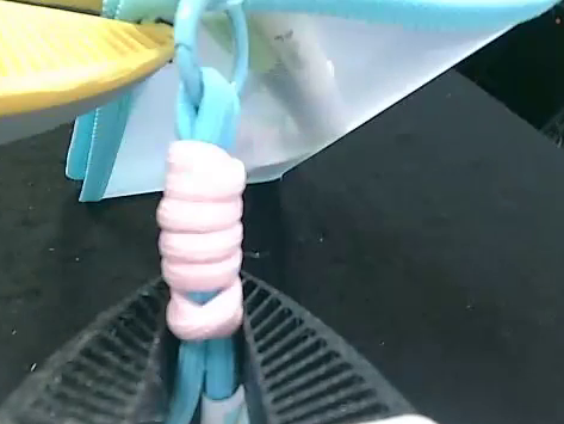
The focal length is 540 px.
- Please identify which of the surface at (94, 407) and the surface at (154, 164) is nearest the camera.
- the surface at (94, 407)
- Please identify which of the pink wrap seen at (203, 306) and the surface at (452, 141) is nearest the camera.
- the pink wrap seen at (203, 306)
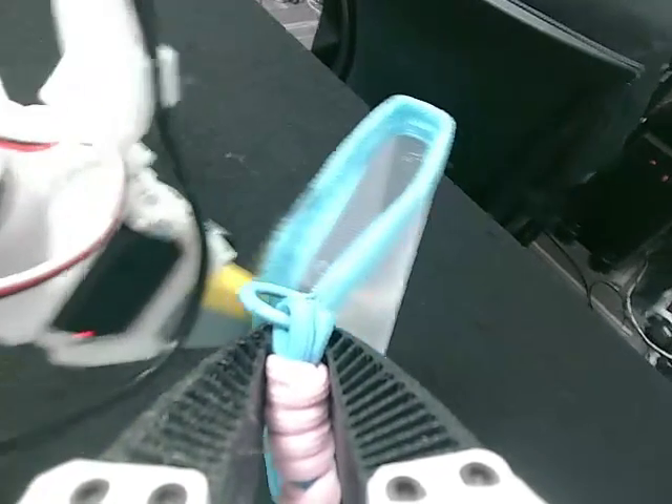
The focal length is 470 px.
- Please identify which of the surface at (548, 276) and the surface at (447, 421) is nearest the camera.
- the surface at (447, 421)
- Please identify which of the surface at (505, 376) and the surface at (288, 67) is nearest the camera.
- the surface at (505, 376)
